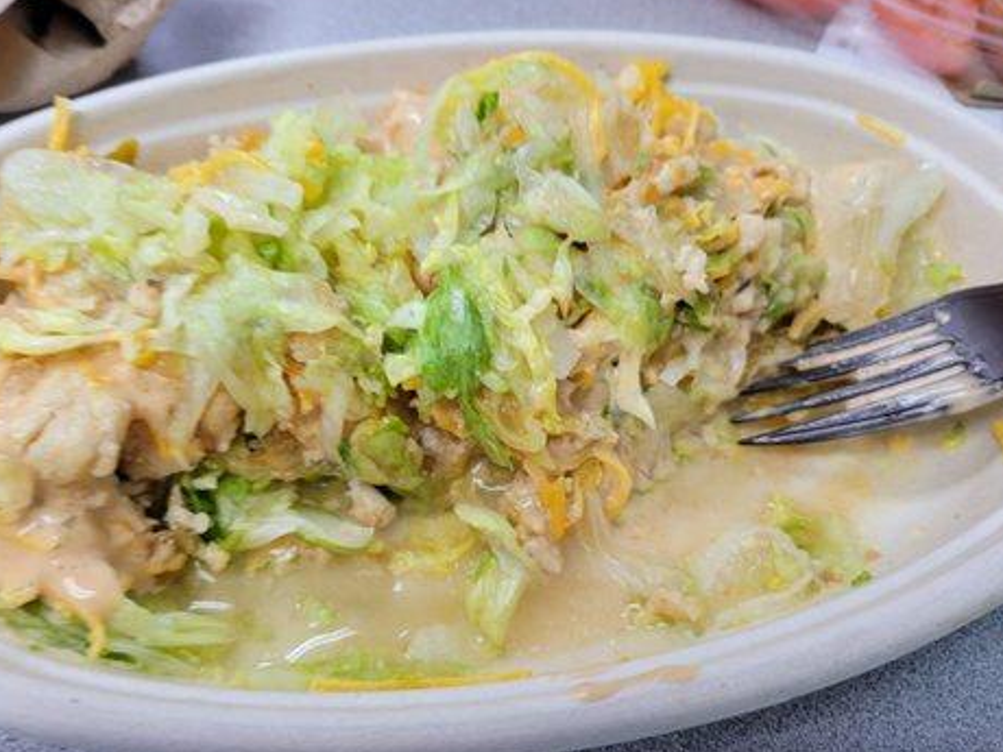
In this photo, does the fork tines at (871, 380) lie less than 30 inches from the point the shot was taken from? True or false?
true
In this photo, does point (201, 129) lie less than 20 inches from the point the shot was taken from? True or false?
true
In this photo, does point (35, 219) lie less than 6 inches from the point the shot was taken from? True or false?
false
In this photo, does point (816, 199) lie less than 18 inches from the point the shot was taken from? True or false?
true
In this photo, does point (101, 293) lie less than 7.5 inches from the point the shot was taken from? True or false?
false
